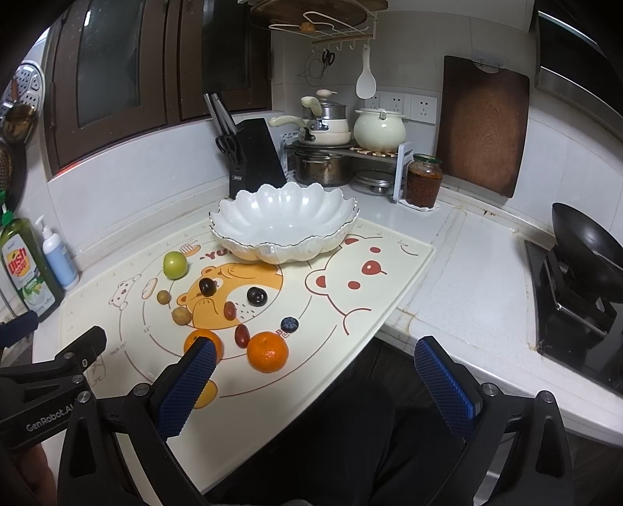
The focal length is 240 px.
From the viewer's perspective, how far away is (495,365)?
0.23 meters

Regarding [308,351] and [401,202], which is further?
[401,202]

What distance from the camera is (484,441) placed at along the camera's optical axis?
0.130ft

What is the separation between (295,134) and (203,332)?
72.9 centimetres

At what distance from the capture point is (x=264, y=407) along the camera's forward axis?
0.704 feet

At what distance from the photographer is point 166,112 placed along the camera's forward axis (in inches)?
18.77

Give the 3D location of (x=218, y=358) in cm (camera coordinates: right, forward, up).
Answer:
(-11.4, 25.3, -10.6)

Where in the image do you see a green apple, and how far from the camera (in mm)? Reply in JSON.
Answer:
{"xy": [175, 265], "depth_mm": 357}

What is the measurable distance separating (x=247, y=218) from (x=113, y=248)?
37.8 centimetres

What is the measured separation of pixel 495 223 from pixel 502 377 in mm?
556

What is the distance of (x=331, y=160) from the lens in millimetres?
688

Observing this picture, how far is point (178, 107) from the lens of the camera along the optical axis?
1.620ft

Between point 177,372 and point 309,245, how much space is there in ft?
0.94

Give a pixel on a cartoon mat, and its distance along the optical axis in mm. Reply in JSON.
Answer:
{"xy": [374, 296], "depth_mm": 347}

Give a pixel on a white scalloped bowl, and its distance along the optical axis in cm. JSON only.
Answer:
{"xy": [284, 218], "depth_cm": 53.5}

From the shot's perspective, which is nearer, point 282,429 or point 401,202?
point 282,429

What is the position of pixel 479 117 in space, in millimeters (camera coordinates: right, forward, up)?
(468, 459, 427)

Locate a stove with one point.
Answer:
(563, 336)

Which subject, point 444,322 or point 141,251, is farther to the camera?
point 141,251

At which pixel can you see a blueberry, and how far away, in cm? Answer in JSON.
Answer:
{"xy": [289, 324], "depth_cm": 29.1}

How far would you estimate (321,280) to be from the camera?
0.38 m

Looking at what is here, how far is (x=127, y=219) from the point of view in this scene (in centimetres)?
47.6
